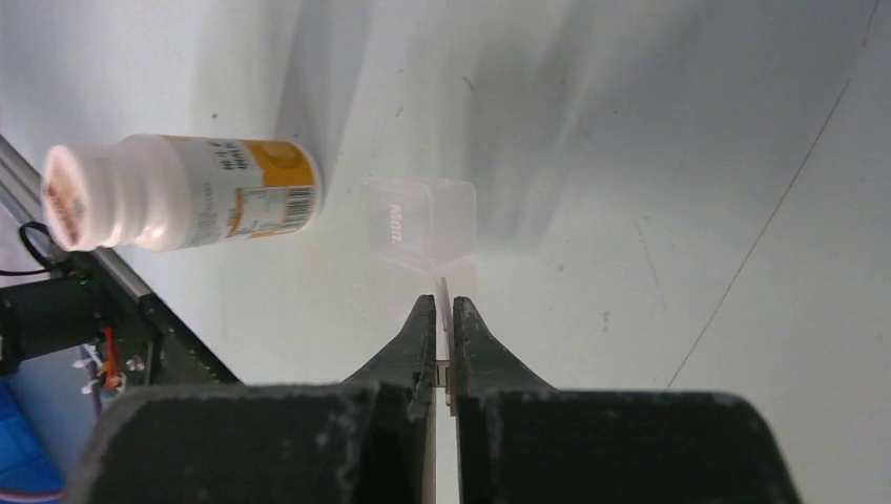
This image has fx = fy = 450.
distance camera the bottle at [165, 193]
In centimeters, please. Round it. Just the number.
17

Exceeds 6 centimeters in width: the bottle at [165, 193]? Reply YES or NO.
NO

